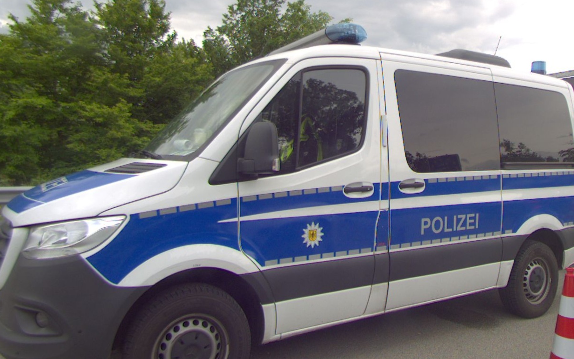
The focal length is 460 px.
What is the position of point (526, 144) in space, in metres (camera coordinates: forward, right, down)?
(4.14, 2.26, -0.31)

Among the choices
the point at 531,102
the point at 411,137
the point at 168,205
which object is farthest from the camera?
the point at 531,102

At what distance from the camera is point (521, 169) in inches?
159

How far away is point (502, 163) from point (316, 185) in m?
1.78

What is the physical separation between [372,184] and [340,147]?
351mm

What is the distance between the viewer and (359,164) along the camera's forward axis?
3.28 m

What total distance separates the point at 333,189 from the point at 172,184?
1082mm

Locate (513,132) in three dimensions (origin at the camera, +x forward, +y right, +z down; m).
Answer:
(4.05, 2.08, -0.41)

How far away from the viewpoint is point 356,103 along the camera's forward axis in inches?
144

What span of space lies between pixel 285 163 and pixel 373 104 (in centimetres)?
163

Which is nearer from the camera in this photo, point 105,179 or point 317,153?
point 105,179

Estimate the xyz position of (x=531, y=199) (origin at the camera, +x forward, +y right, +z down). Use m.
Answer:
(4.14, 2.30, 0.19)

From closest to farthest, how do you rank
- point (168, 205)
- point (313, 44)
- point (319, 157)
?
point (168, 205)
point (313, 44)
point (319, 157)

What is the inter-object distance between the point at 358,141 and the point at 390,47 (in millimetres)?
831

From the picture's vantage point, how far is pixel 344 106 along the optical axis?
11.8 feet

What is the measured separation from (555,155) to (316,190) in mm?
2777

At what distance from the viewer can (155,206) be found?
262cm

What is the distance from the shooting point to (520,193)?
408 cm

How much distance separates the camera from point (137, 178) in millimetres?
2724

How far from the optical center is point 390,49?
11.4 ft

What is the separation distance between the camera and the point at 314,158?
14.4 feet

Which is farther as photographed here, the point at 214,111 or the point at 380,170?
the point at 214,111

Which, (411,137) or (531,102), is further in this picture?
(531,102)
